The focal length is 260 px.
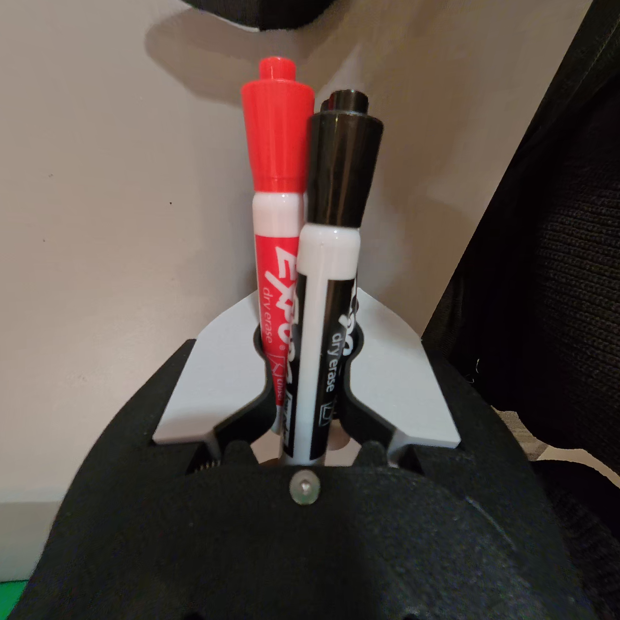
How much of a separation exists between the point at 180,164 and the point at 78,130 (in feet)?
0.117

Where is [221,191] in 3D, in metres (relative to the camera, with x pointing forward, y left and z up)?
(0.120, 0.041, 0.055)

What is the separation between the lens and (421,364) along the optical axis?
8.3 centimetres

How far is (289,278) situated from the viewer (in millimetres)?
80

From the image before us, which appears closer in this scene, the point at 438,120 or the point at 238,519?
the point at 238,519

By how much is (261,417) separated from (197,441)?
0.017 m

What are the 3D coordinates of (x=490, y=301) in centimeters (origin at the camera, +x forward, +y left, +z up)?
(25.2, -17.5, 0.8)

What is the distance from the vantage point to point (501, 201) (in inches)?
9.32

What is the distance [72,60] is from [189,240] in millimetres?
69

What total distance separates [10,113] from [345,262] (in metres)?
0.133

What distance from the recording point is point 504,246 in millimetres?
236

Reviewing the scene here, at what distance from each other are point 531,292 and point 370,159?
8.67 inches

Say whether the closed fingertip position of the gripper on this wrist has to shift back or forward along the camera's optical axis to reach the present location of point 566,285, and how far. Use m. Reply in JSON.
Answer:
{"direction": "forward", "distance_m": 0.039}

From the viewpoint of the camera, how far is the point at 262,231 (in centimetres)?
7.5

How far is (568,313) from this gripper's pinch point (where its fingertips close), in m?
0.186

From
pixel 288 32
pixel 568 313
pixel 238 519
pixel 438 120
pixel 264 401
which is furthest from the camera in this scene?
pixel 568 313

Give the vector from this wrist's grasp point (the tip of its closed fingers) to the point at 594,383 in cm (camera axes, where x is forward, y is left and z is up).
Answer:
(2.5, -18.8, -5.7)

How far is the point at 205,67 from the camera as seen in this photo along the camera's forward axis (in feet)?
0.330

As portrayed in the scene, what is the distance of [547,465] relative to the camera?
0.688 ft

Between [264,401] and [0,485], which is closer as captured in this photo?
[264,401]

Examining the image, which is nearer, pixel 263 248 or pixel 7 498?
pixel 263 248

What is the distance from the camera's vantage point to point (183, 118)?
105 mm

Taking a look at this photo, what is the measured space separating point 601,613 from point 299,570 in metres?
0.220

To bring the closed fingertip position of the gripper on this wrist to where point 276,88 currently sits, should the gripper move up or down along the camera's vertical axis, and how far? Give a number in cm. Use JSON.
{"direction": "up", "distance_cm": 4.2}

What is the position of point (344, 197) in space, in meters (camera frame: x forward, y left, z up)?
(0.062, -0.008, 0.027)

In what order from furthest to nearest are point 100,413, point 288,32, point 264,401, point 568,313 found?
point 568,313
point 100,413
point 288,32
point 264,401

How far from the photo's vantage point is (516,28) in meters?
0.121
